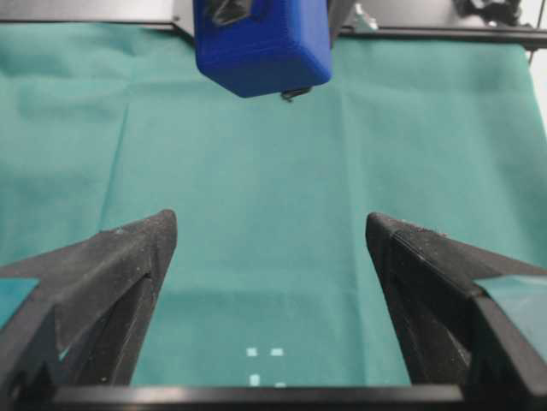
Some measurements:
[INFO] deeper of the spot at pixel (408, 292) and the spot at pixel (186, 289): the spot at pixel (186, 289)
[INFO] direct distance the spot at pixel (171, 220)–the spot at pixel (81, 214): 381 millimeters
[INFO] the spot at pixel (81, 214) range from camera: 512 millimeters
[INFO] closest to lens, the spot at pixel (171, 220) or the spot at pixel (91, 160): the spot at pixel (171, 220)
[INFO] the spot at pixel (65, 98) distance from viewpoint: 599 millimeters
